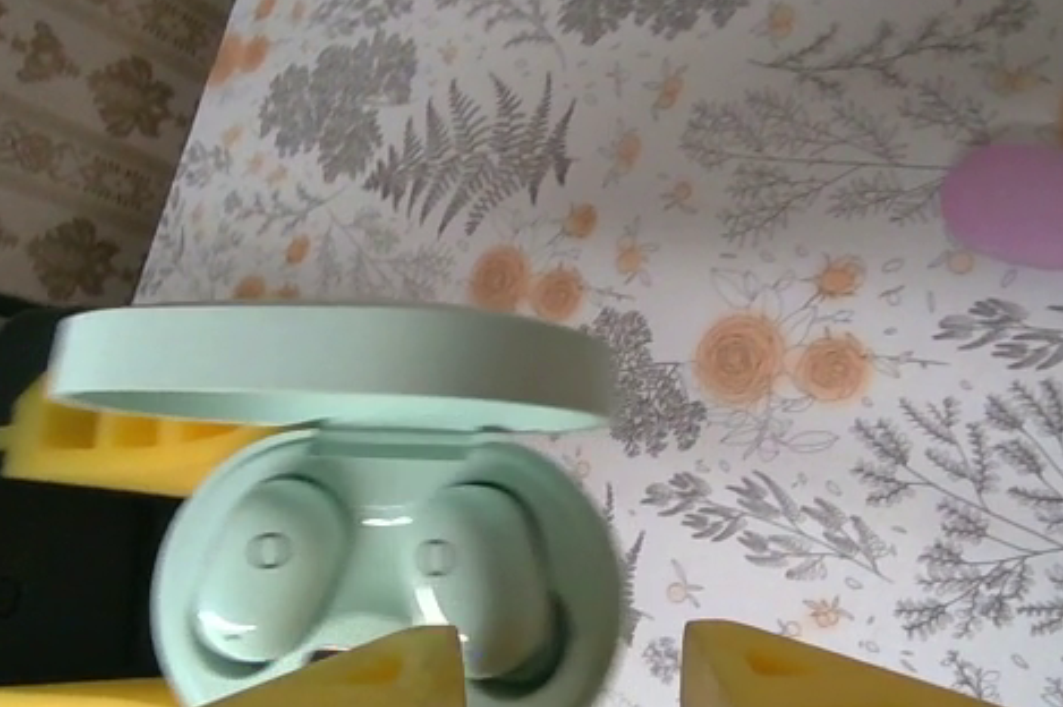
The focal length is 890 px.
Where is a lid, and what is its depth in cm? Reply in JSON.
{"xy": [431, 365], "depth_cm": 7.5}
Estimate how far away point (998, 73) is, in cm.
35.5
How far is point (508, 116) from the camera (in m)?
0.503
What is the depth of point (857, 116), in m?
0.385
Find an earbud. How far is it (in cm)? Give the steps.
Pixel: (279, 547)
Endpoints: (227, 655), (313, 483)
Size in pixels = √((313 − 227)² + (655 − 483)²) = 192 px
Physical size ≈ 2.2 cm
Depth = focal length × physical size ÷ size in pixels = 890 × 2.2 ÷ 192 = 10.2 cm
